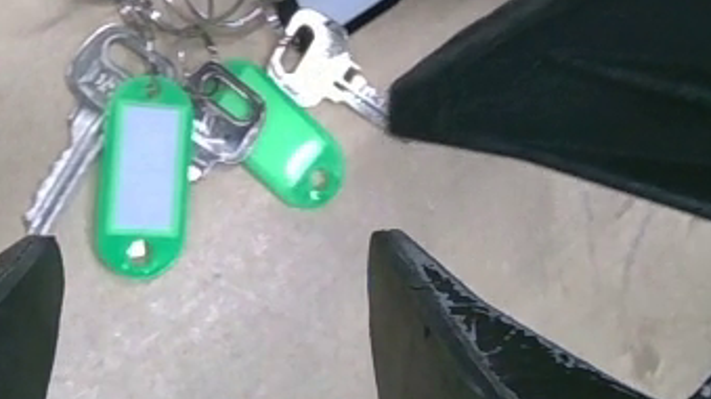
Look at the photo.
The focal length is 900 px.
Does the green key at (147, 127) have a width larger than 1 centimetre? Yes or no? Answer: yes
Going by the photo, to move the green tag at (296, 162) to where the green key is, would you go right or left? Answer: left
